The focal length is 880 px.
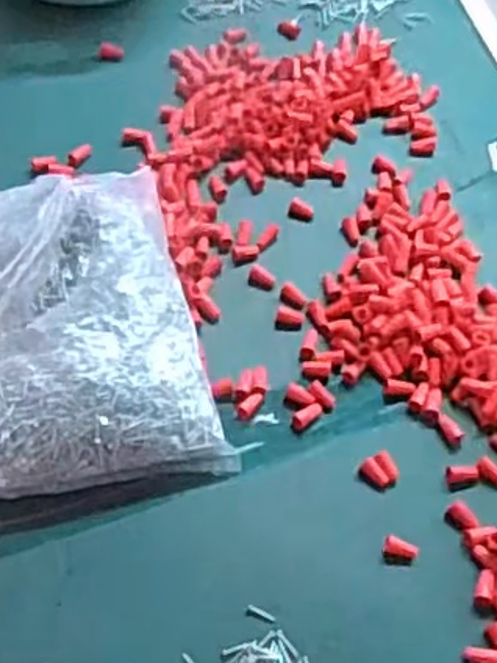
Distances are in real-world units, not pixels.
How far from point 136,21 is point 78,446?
483 mm

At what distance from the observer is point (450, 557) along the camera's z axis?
2.036 feet

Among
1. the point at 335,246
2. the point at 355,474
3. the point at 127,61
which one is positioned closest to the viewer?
the point at 355,474

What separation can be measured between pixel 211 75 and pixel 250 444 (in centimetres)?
37.7

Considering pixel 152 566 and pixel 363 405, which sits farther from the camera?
pixel 363 405

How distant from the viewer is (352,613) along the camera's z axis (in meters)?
0.59

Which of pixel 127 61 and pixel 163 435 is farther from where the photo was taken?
pixel 127 61

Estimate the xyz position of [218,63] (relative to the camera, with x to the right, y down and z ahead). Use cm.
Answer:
(-3.1, -25.2, 85.7)

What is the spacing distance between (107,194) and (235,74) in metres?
0.23

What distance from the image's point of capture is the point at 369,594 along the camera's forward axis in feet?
1.98

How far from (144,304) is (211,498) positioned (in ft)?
0.50

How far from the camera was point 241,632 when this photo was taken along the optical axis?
57.5 cm

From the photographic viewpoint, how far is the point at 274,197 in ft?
2.58

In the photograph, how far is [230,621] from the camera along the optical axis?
57.8 centimetres

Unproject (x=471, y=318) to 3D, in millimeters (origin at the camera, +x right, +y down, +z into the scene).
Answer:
(173, -9, 718)

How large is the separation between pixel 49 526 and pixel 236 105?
1.369 ft

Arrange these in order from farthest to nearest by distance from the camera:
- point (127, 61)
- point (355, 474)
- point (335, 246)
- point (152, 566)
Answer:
point (127, 61)
point (335, 246)
point (355, 474)
point (152, 566)

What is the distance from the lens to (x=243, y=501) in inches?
24.71

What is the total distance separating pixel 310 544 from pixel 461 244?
0.974 ft

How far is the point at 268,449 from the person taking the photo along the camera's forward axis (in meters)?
0.66

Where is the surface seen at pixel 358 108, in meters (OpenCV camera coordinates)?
(0.099, -0.203, 0.843)

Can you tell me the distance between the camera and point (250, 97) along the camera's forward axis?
824 millimetres
